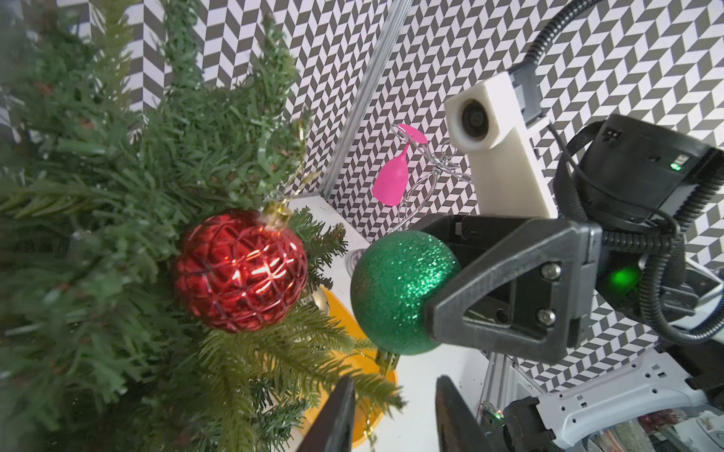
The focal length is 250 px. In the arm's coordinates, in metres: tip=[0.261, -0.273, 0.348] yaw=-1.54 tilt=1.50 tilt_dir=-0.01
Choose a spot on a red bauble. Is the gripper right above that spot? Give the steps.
Red bauble: at (242, 266)
Spot straight below the gripper: (368, 392)
Gap right in the image ≈ -0.062 m
Gap up in the image ≈ 0.026 m
Image right, in the arm's axes = (cos(yaw), sin(yaw)) = (cos(-1.54), sin(-1.54)) = (0.031, -1.000)
Image up, in the arm's axes = (-sin(yaw), cos(yaw)) = (1.000, 0.031)
Move = gap right × image right + gap up × image up = -0.062 × (0.031, -1.000) + 0.026 × (1.000, 0.031) = (0.024, 0.063) m
Goal = tip + move = (0.261, -0.273) + (0.024, 0.063) = (0.285, -0.210) m
Length of the move = √(0.024² + 0.063²) = 0.067 m
Lined up (within 0.02 m)? 0.067 ≥ 0.02, so no
